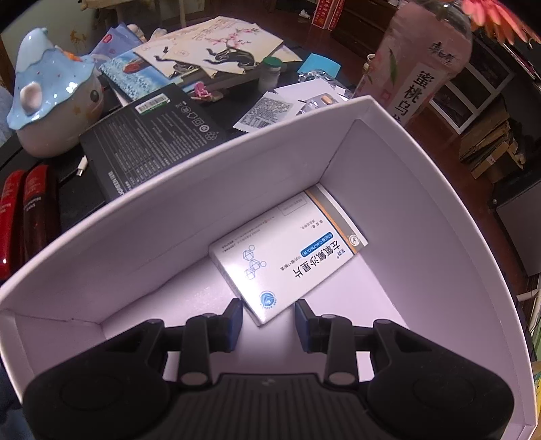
Operator: Does the spot at pixel (314,106) appear closer to the camera than the box seen at (169,237) in this picture? Write 1 for yes and 0 for no.
Robot: 0
Operator: Camera distance of the spot at pixel (96,87)? Reply in plain English.
Robot: It's about 0.168 meters away.
Operator: The spot at pixel (413,294) vs the spot at pixel (461,310): is the first one farther from the camera? Write 1 for yes and 0 for no.
Robot: 1
Operator: Not the pixel distance, the real one: how far is the box seen at (169,237) from the spot at pixel (413,294)? Reply in plain English.
Robot: Somewhere around 0.171 meters.
Operator: If you stretched a string from the spot at pixel (157,253) straight to the spot at pixel (461,310), how long would it be? Reply in plain English.
Robot: Roughly 0.191 meters in a straight line.
Operator: does the spot at pixel (406,75) sit further than 0.31 meters away from the lens
Write 1 for yes and 0 for no.
Robot: 0
Operator: Who is nearer to the camera, the spot at pixel (157,253) or the spot at pixel (205,393)? Reply in plain English.
Robot: It looks like the spot at pixel (205,393) is nearer.
